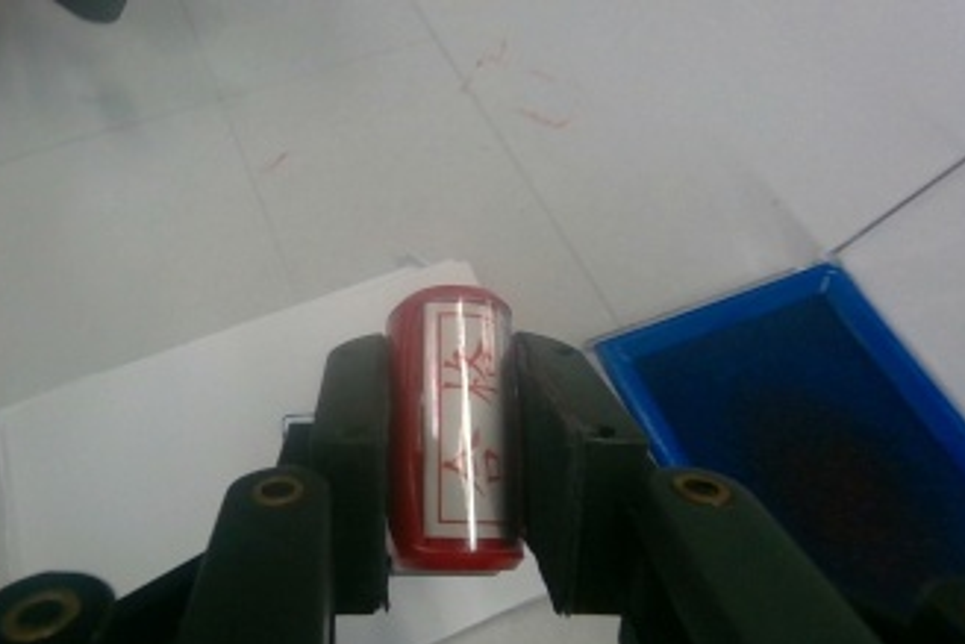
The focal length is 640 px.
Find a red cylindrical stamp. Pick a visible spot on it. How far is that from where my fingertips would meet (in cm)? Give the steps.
Where the fingertips would meet: pixel (443, 389), depth ≈ 11.2 cm
Red cylindrical stamp: pixel (448, 330), depth ≈ 9.5 cm
Ahead = object depth − fingertip depth = 9.5 − 11.2 = -1.7 cm
Right of the fingertips ≈ -0.1 cm
Down from the fingertips ≈ -1.0 cm
Straight-line distance = √(ahead² + right² + down²) = √((-1.7)² + (-0.1)² + (-1.0)²) = 2.0 cm
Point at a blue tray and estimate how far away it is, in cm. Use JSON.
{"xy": [778, 392], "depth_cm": 17.6}
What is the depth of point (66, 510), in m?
0.176
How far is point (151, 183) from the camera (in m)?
0.229
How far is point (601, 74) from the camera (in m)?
0.253
